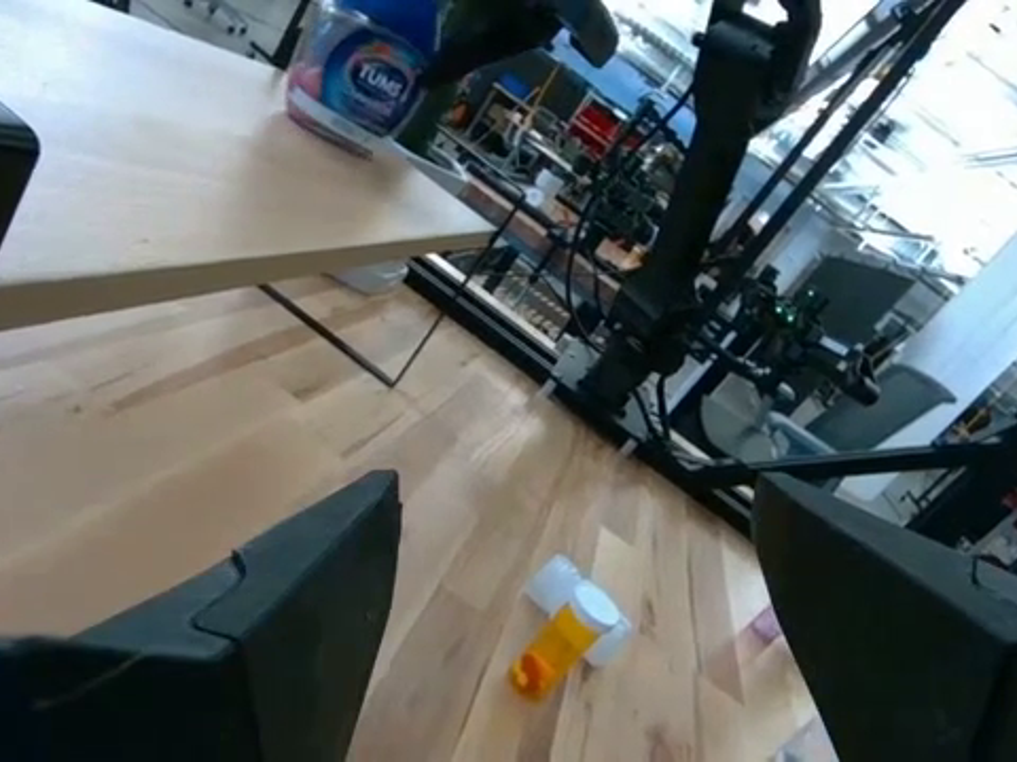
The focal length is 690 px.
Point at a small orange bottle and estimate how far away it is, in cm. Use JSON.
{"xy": [583, 621], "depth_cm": 32.5}
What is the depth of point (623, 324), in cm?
73.0
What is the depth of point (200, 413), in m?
0.37
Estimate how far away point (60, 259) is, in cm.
14.4
